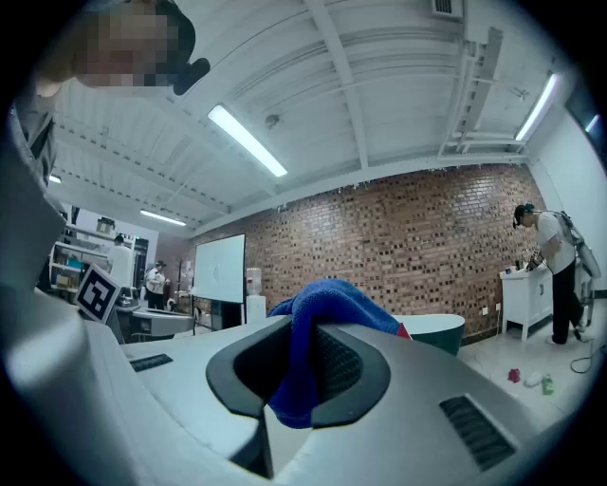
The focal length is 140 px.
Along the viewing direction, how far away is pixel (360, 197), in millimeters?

roughly 2462 millimeters

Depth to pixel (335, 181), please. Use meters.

roughly 2.770 meters

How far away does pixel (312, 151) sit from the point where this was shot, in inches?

roughly 96.3 inches

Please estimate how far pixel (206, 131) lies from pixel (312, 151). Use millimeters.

roughly 1904 millimeters

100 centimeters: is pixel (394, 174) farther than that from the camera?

yes

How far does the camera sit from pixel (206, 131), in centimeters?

roughly 171.3 centimeters

